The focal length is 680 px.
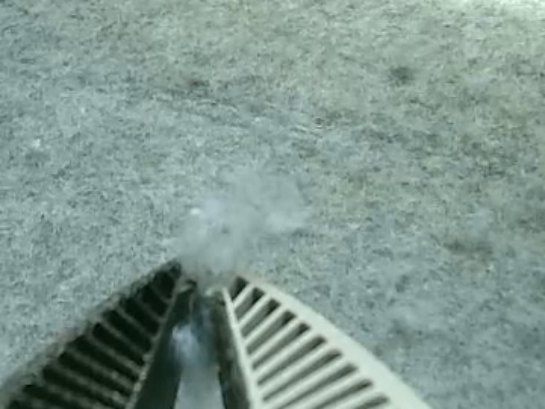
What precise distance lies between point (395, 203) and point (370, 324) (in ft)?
0.12

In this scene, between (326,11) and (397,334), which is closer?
(397,334)

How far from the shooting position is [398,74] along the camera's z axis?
0.734ft

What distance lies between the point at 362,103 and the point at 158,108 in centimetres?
6.9

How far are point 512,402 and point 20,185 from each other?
0.16m

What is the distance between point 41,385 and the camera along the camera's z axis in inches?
3.71

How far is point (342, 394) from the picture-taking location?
0.314 feet

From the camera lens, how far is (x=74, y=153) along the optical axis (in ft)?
0.74

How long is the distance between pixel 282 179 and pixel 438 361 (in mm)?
68

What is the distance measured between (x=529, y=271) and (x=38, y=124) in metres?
0.16

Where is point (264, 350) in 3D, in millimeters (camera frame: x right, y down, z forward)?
(-1, 22, 107)

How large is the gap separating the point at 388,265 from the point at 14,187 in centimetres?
12.3

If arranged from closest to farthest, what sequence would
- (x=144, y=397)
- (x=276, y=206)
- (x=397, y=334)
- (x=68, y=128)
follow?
(x=144, y=397)
(x=397, y=334)
(x=276, y=206)
(x=68, y=128)

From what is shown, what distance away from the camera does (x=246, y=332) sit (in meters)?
0.12

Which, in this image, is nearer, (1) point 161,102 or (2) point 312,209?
(2) point 312,209

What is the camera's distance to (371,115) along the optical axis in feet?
0.71

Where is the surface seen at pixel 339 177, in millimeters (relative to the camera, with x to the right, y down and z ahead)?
(20, -8, 208)

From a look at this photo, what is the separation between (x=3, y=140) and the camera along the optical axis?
231 mm

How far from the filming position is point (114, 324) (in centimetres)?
11.4

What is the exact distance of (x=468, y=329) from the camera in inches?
7.20

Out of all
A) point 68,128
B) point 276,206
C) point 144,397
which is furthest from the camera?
point 68,128

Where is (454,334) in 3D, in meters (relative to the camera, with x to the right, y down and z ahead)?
(0.047, 0.033, 0.183)

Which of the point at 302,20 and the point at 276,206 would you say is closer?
the point at 276,206
